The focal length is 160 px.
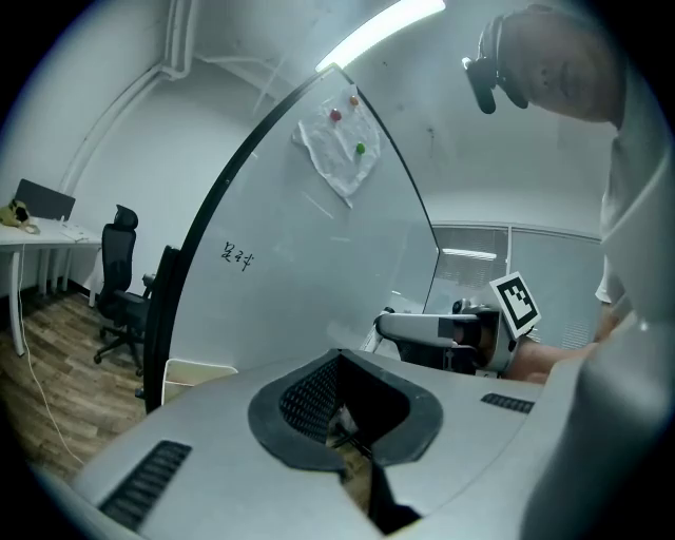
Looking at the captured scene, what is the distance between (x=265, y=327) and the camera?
272 millimetres

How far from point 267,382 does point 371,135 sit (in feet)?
1.832

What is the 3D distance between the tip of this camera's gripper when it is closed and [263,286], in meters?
0.204

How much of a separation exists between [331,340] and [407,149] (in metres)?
2.918

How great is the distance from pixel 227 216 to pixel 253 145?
0.409 ft

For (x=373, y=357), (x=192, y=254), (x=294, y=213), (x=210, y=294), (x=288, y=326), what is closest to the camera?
(x=373, y=357)

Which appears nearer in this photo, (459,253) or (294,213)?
(294,213)

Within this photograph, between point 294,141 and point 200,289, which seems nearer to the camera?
point 200,289

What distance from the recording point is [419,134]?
1744mm

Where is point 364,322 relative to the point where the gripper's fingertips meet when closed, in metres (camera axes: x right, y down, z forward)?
(0.078, 0.110, 0.386)

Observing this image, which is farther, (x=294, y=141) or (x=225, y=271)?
(x=294, y=141)

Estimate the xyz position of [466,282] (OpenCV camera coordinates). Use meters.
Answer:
(1.340, 0.109, 1.395)

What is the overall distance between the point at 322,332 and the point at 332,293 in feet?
0.329

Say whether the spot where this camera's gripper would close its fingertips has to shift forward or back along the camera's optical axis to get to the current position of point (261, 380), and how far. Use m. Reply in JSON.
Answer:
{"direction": "back", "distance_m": 0.047}

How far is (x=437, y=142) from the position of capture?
1735 millimetres

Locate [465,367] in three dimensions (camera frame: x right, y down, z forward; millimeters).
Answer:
(147, 110, 137)

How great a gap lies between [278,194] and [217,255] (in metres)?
0.140

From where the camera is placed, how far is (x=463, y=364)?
14.0cm

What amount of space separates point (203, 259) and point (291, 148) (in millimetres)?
240

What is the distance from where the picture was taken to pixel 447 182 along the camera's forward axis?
5.935 ft

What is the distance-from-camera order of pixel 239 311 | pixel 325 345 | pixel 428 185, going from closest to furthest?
pixel 239 311
pixel 325 345
pixel 428 185

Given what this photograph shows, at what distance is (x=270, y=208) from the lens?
9.58 inches

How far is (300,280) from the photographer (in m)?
0.309

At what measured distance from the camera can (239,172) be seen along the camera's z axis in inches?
7.75

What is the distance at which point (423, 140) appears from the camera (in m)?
1.807

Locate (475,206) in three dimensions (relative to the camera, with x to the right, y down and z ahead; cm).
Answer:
(165.6, -79.1, 149.3)

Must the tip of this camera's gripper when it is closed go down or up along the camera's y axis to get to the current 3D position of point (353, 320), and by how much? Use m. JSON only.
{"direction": "down", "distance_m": 0.089}
